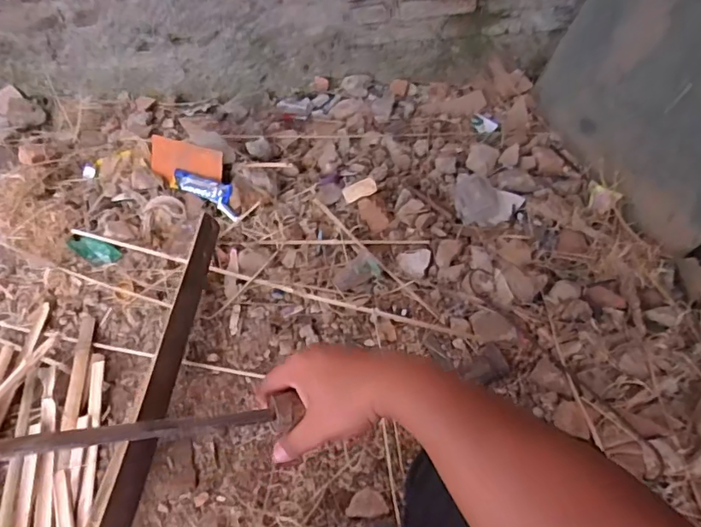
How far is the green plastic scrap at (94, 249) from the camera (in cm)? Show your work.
Endpoints: (67, 241), (120, 259)
True size ≈ 11.9 cm
Apparent size = √((120 - 67)² + (259 - 241)²) = 56 px
Focal length ≈ 510 px
Depth = focal length × true size / apparent size = 510 × 11.9 / 56 = 108.4 cm
